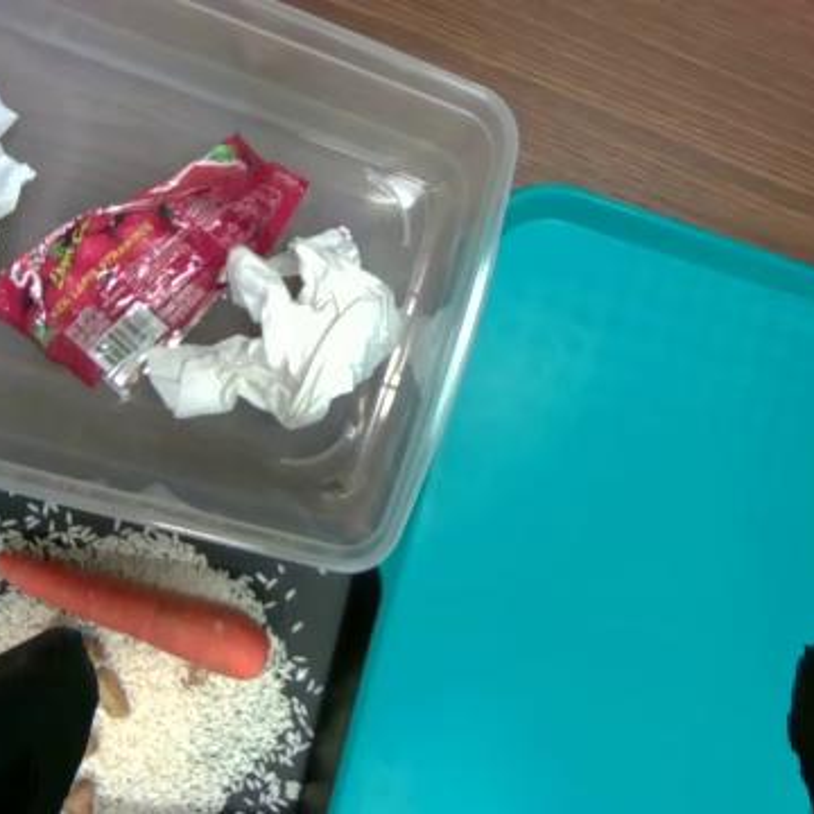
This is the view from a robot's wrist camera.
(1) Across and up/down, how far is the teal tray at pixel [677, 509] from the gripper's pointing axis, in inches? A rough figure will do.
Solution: 5 inches right; 6 inches down
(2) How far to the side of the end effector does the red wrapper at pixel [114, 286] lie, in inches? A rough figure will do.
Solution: 6 inches left
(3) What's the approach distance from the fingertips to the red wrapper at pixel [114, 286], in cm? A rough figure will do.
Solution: 24 centimetres
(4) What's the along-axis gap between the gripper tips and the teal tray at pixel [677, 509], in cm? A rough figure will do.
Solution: 27 centimetres
